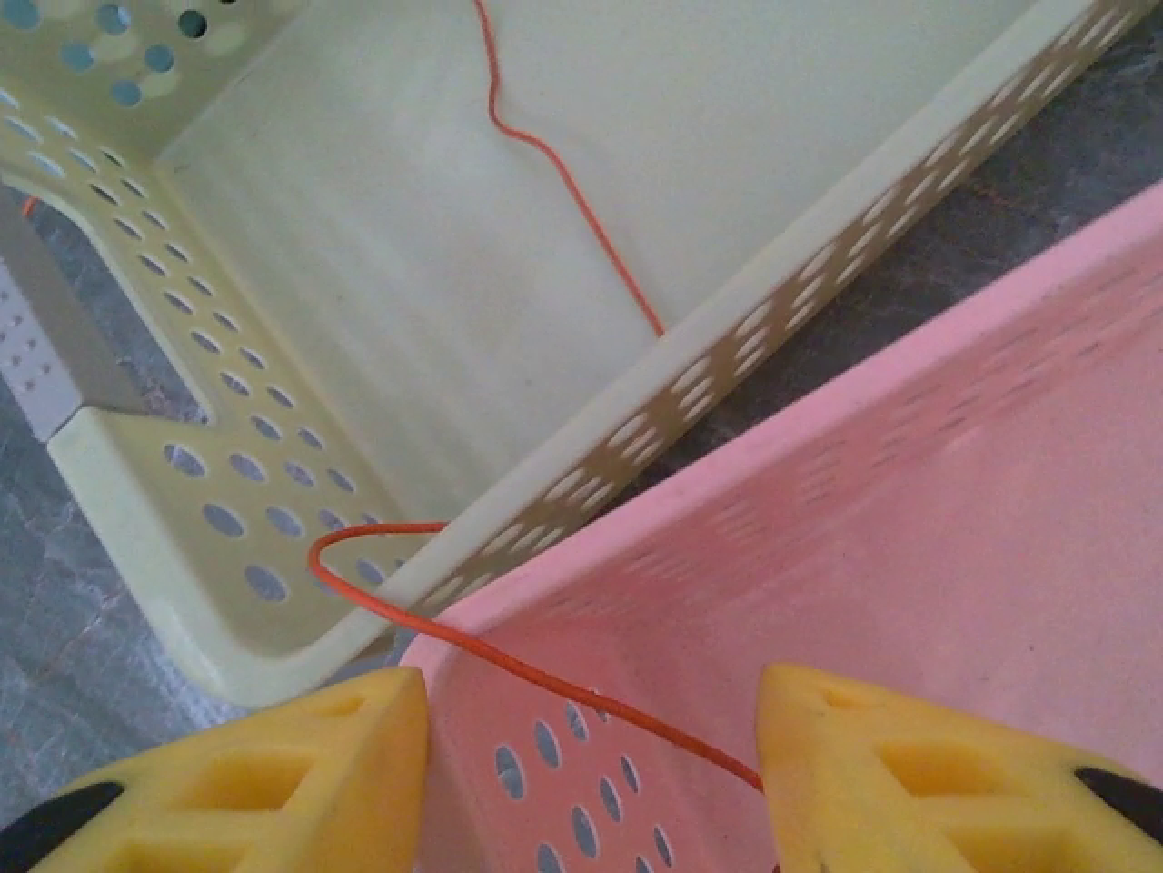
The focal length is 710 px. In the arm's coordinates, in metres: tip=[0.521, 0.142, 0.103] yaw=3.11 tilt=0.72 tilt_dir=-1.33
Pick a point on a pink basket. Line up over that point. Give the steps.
Pink basket: pixel (938, 528)
Where the gripper would land: (663, 656)
Gap right in the image ≈ 0.061 m
Gap up in the image ≈ 0.027 m
Image right, in the arm's axes = (cos(yaw), sin(yaw)) = (cos(3.11), sin(3.11)) = (-1.000, 0.032)
Image up, in the arm's axes = (-sin(yaw), cos(yaw)) = (-0.032, -1.000)
Move = gap right × image right + gap up × image up = 0.061 × (-1.000, 0.032) + 0.027 × (-0.032, -1.000) = (-0.062, -0.025) m
New position = tip + move = (0.521, 0.142) + (-0.062, -0.025) = (0.459, 0.117) m
Length of the move = √((-0.062)² + (-0.025)²) = 0.067 m
Lined up to begin with (within 0.02 m)? 0.067 ≥ 0.02, so no
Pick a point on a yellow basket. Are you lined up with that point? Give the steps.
Yellow basket: pixel (406, 337)
Where the gripper would land: (663, 656)
Gap right in the image ≈ -0.070 m
Gap up in the image ≈ 0.084 m
Image right, in the arm's axes = (cos(yaw), sin(yaw)) = (cos(3.11), sin(3.11)) = (-1.000, 0.032)
Image up, in the arm's axes = (-sin(yaw), cos(yaw)) = (-0.032, -1.000)
Move = gap right × image right + gap up × image up = -0.070 × (-1.000, 0.032) + 0.084 × (-0.032, -1.000) = (0.067, -0.086) m
New position = tip + move = (0.521, 0.142) + (0.067, -0.086) = (0.588, 0.056) m
Length of the move = √(0.067² + (-0.086)²) = 0.109 m
Lined up (within 0.02 m)? 0.109 ≥ 0.02, so no
